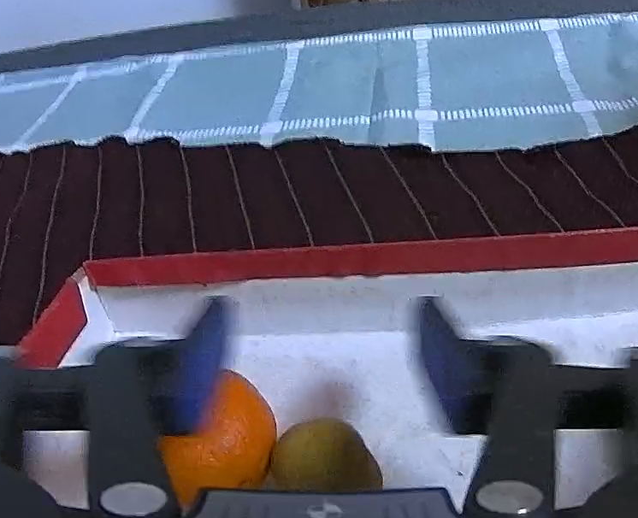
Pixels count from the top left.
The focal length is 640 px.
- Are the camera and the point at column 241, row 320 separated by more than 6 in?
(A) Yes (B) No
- (A) Yes
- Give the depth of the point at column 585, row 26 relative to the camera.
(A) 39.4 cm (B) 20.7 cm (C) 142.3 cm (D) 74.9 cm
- (A) 39.4 cm
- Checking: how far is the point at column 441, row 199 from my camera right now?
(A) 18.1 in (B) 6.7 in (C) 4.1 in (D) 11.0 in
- (D) 11.0 in
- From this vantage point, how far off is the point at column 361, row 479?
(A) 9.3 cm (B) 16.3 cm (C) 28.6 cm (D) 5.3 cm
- (B) 16.3 cm
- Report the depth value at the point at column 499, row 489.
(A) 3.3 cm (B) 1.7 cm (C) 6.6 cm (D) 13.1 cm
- (C) 6.6 cm
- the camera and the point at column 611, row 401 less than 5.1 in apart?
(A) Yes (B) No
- (A) Yes
